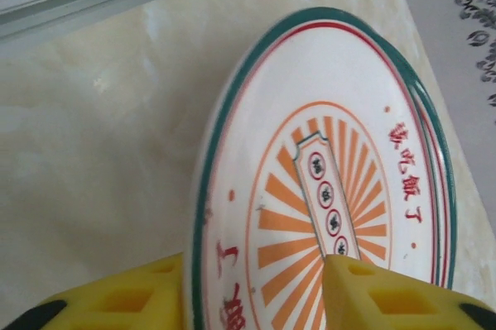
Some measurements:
**Question:** State whether the round plate near (331,157) appears to the right or left of the fingertips in the image.
**Answer:** right

**Question:** Would a 10 centimeters advance of the gripper leave its fingertips short of the spot where they're even with the round plate near (331,157)? Reply YES or NO.
**Answer:** NO

